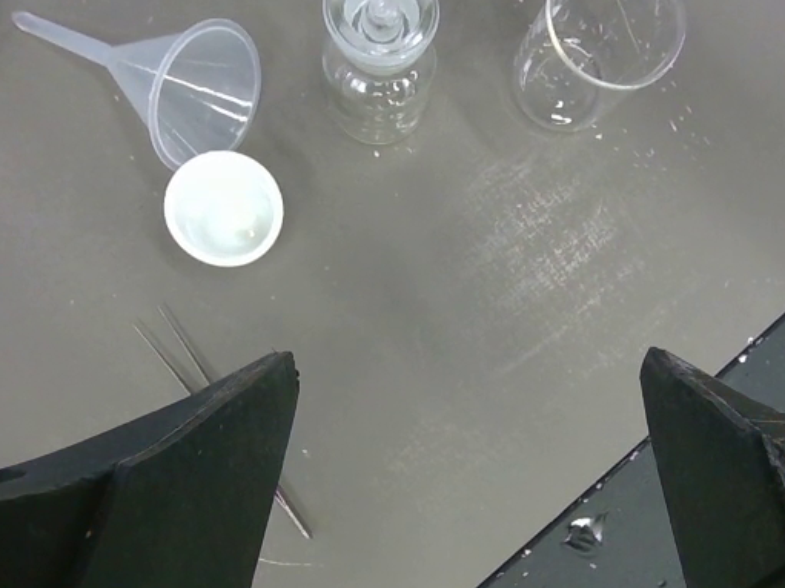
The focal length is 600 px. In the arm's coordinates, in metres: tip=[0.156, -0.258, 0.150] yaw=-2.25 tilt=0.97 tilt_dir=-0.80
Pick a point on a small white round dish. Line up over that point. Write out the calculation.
Small white round dish: pixel (225, 208)
Where the gripper would land: (418, 354)
Gap right in the picture ~ -0.084 m
Gap up in the picture ~ 0.061 m
Picture right, in the arm's axes = (cos(yaw), sin(yaw)) = (cos(-2.25), sin(-2.25)) = (-0.628, -0.778)
Picture up, in the arm's axes = (-sin(yaw), cos(yaw)) = (0.778, -0.628)
Move = gap right * picture right + gap up * picture up = -0.084 * (-0.628, -0.778) + 0.061 * (0.778, -0.628) = (0.100, 0.027) m
Target = tip + move = (0.156, -0.258) + (0.100, 0.027) = (0.256, -0.231) m
Distance to move = sqrt(0.100**2 + 0.027**2) = 0.104 m
Lined up to begin with (within 0.02 m)? 0.104 >= 0.02, so no
